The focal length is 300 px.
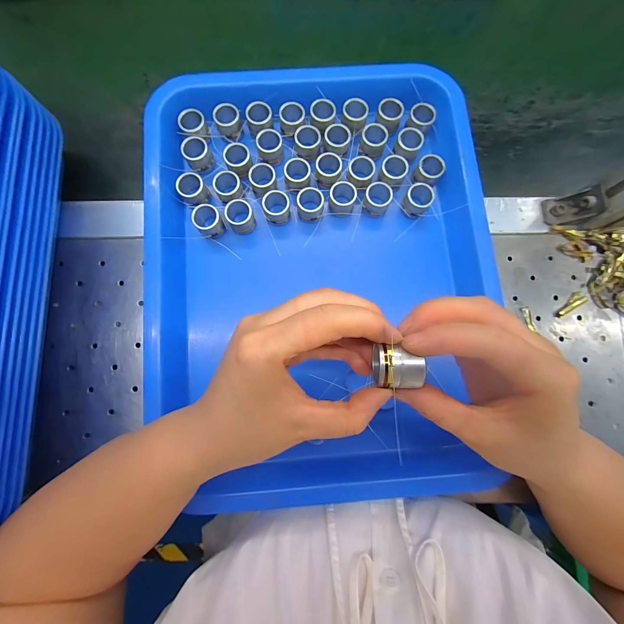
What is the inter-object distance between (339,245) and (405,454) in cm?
20.8

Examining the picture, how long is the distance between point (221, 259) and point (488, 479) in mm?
292

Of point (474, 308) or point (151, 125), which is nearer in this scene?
point (474, 308)

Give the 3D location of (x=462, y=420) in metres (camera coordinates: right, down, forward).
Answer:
(0.080, 0.057, 0.158)

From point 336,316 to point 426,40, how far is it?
0.391 m

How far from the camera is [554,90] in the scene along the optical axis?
334 mm

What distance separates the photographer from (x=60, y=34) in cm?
34.8

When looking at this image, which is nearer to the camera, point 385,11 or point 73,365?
point 73,365

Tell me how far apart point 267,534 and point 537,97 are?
1.640 ft

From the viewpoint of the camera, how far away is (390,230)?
30.4 cm

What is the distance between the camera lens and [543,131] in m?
0.321

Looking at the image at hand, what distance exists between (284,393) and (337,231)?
0.210 m

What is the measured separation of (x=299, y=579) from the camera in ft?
0.602

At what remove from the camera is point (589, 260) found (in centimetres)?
29.2

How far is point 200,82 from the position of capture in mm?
276

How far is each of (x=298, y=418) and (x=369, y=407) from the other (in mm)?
36

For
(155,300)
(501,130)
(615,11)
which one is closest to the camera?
(155,300)

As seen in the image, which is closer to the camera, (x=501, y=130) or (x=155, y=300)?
(x=155, y=300)

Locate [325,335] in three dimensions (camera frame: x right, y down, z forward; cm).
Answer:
(0.6, 1.1, 13.9)

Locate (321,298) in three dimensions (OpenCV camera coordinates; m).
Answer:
(0.005, -0.007, 0.155)

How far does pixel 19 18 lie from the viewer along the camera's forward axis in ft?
1.130

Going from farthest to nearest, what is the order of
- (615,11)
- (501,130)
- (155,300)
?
(615,11) → (501,130) → (155,300)

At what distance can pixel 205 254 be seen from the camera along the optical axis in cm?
28.1
